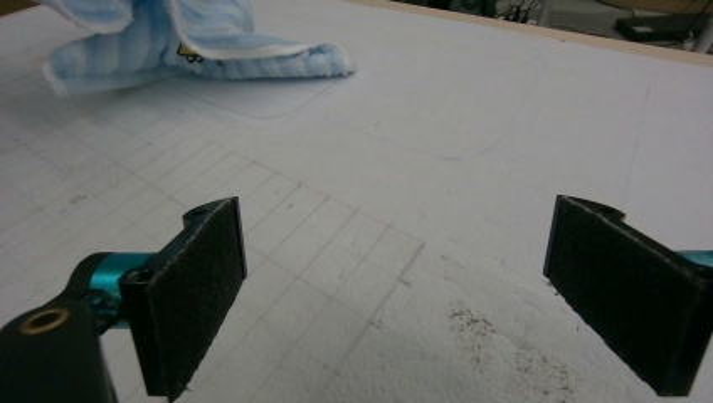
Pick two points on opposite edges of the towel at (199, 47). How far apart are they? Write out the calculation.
Actual size ~ 20.0 cm
Edge pixels: (58, 47), (337, 47)
Size in pixels = 337 - 58 = 279 px
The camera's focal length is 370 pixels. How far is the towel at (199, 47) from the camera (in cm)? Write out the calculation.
Distance = focal length * actual size / size in pixels = 370 * 20.0 / 279 = 26.5 cm
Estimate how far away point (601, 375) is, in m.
0.130
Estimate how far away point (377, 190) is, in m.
0.201
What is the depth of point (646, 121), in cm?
23.0
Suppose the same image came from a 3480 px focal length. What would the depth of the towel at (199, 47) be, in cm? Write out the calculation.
Distance = focal length * actual size / size in pixels = 3480 * 20.0 / 279 = 249.5 cm
